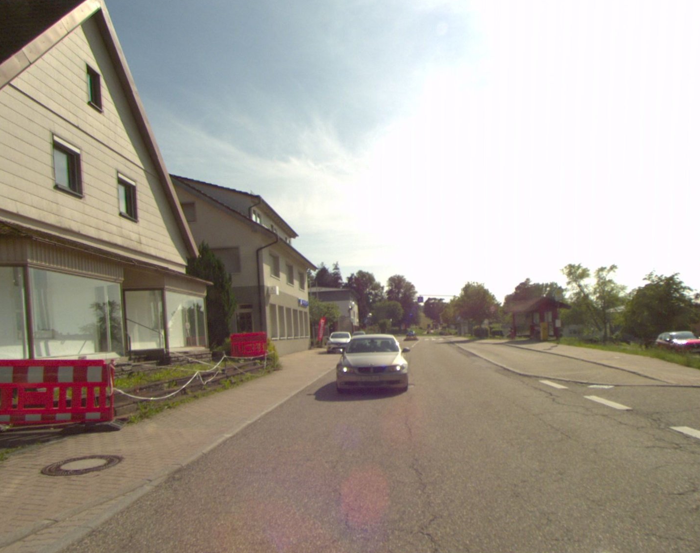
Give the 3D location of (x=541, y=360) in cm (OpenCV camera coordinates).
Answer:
(871, 380, 1903)

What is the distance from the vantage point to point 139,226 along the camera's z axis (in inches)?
605

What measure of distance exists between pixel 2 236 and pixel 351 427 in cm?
754

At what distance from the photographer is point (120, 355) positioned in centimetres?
1181

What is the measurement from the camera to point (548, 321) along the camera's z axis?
3300 centimetres

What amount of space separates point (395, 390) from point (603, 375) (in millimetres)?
6845

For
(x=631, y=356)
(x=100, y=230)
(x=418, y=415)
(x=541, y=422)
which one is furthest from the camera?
(x=631, y=356)

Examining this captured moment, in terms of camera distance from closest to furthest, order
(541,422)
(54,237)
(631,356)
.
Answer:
(541,422) < (54,237) < (631,356)

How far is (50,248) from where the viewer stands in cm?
980

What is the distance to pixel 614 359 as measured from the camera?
16.4 m

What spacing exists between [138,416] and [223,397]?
3310 millimetres

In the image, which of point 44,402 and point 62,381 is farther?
point 44,402

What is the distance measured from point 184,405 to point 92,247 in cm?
568

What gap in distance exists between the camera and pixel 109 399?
7448mm

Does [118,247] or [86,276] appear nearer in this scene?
[86,276]

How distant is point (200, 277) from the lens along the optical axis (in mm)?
19853

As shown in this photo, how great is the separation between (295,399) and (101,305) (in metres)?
7.13

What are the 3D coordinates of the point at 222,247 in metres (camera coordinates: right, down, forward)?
(-6.49, -1.35, 24.95)

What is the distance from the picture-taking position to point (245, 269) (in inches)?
972

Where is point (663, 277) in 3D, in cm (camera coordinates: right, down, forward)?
(3197, 7, 4228)

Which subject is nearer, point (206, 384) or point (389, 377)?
point (389, 377)

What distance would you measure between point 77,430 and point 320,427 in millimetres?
3729

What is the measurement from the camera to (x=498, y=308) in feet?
156
